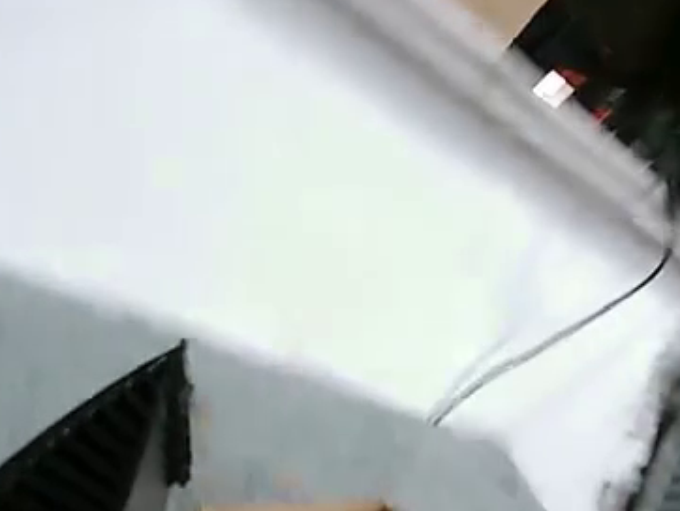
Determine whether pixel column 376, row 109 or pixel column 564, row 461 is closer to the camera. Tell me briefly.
Pixel column 376, row 109 is closest.
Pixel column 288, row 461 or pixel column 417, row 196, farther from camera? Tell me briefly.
I think pixel column 417, row 196.
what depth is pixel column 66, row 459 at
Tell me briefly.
The camera is 10.1cm from pixel column 66, row 459.
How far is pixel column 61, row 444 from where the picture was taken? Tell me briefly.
Depth: 10.2cm.
